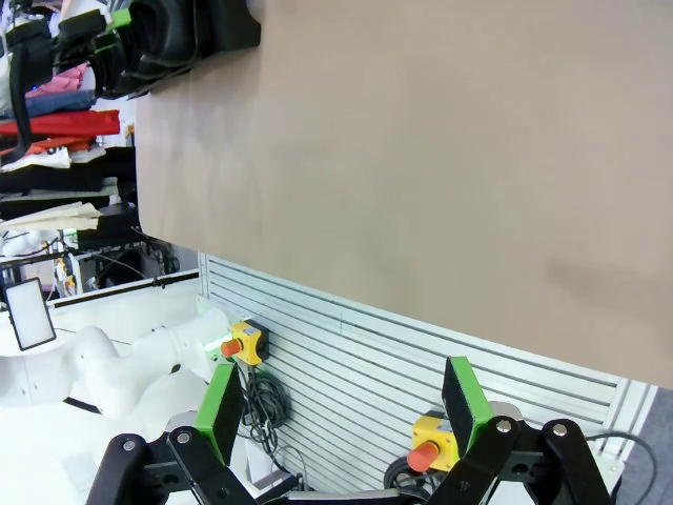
Which of the two, the spot at 633,341 or the spot at 257,289, is further from the camera?
A: the spot at 633,341
B: the spot at 257,289

B: the spot at 257,289

Which of the two, the spot at 503,319 or the spot at 561,187, is further from the camera?
A: the spot at 561,187
B: the spot at 503,319

B: the spot at 503,319

Which of the two, the spot at 603,361 or the spot at 218,103, is further from the camera?
A: the spot at 603,361
B: the spot at 218,103

B: the spot at 218,103

What's the camera depth reading for the spot at 301,250?
A: 12 inches
B: 21 inches

B: 21 inches

Distance from the spot at 218,103 to the spot at 633,341?
A: 42 inches
B: 65 inches
C: 26 inches
D: 102 inches

C: 26 inches

